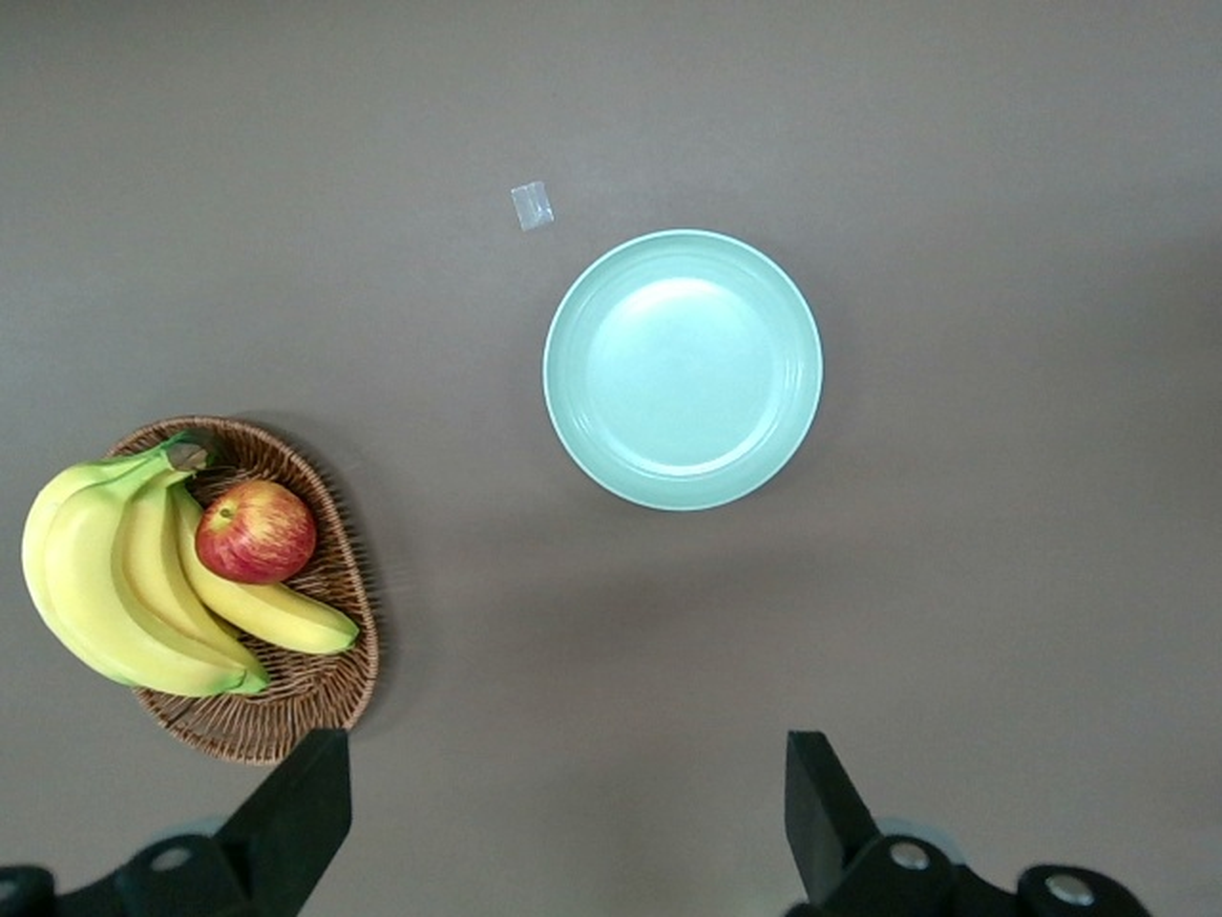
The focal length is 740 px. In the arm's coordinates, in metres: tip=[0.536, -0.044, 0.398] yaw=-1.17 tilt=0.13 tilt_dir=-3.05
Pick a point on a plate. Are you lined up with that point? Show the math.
Plate: at (680, 354)
Where the gripper would land: (623, 441)
Offset right in the picture ≈ 0.043 m
Offset up in the picture ≈ 0.063 m
Picture right, in the arm's axes = (cos(yaw), sin(yaw)) = (cos(-1.17), sin(-1.17)) = (0.390, -0.921)
Picture up, in the arm's axes = (-sin(yaw), cos(yaw)) = (0.921, 0.390)
Move = offset right * picture right + offset up * picture up = 0.043 * (0.390, -0.921) + 0.063 * (0.921, 0.390) = (0.075, -0.015) m
Goal = tip + move = (0.536, -0.044) + (0.075, -0.015) = (0.611, -0.059) m
Distance to move = sqrt(0.075^2 + (-0.015)^2) = 0.076 m
Lined up (within 0.02 m)? 0.076 >= 0.02, so no
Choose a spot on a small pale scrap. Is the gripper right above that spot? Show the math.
Small pale scrap: at (531, 201)
Where the gripper would land: (623, 441)
Offset right in the picture ≈ -0.062 m
Offset up in the picture ≈ 0.173 m
Picture right, in the arm's axes = (cos(yaw), sin(yaw)) = (cos(-1.17), sin(-1.17)) = (0.390, -0.921)
Picture up, in the arm's axes = (-sin(yaw), cos(yaw)) = (0.921, 0.390)
Move = offset right * picture right + offset up * picture up = -0.062 * (0.390, -0.921) + 0.173 * (0.921, 0.390) = (0.135, 0.125) m
Goal = tip + move = (0.536, -0.044) + (0.135, 0.125) = (0.671, 0.081) m
Distance to move = sqrt(0.135^2 + 0.125^2) = 0.184 m
Lined up (within 0.02 m)? 0.184 >= 0.02, so no
